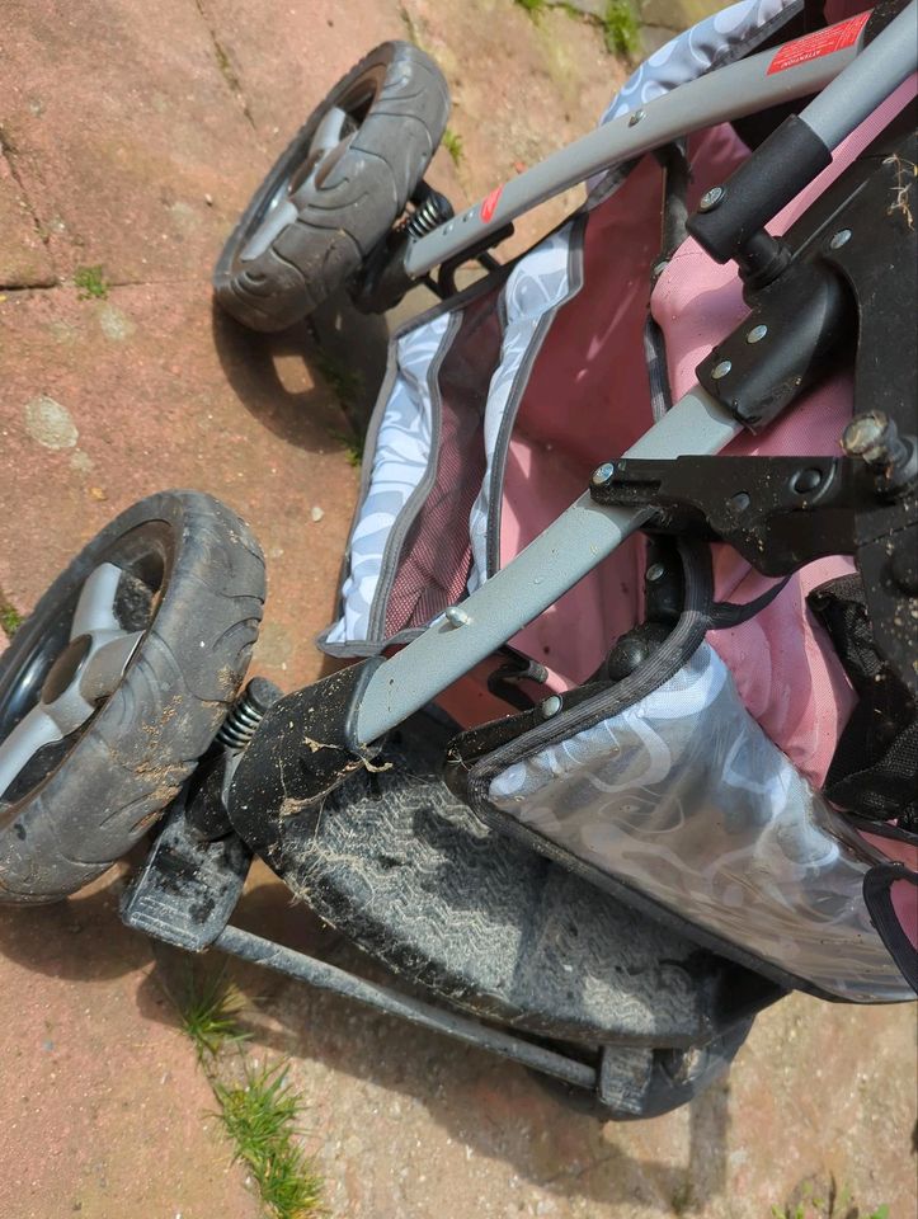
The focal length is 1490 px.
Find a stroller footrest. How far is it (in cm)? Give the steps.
Location: (492, 912)
Edges: (305, 809), (712, 1034)
Size in pixels = √((712 - 305)² + (1034 - 809)²) = 465 px
Real size ≈ 32.2 cm
Distance from the camera = focal length × real size / size in pixels = 1490 × 32.2 / 465 = 103.2 cm
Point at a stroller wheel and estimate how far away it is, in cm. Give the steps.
Location: (335, 189)
Edges: (241, 321), (429, 57)
Size in pixels = √((429 - 241)² + (321 - 57)²) = 324 px
Real size ≈ 24.8 cm
Distance from the camera = focal length × real size / size in pixels = 1490 × 24.8 / 324 = 114.0 cm
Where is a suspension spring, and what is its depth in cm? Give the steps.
Location: (248, 712)
Edges: (225, 747), (269, 682)
Size in pixels = √((269 - 225)² + (747 - 682)²) = 78 px
Real size ≈ 5.1 cm
Distance from the camera = focal length × real size / size in pixels = 1490 × 5.1 / 78 = 97.4 cm
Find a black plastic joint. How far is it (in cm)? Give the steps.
Location: (761, 189)
Edges: (704, 248), (814, 132)
Size in pixels = √((814 - 704)² + (248 - 132)²) = 160 px
Real size ≈ 8.9 cm
Distance from the camera = focal length × real size / size in pixels = 1490 × 8.9 / 160 = 82.9 cm
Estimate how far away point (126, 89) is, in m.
1.232
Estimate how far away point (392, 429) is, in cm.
113.3
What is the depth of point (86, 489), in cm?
112.0
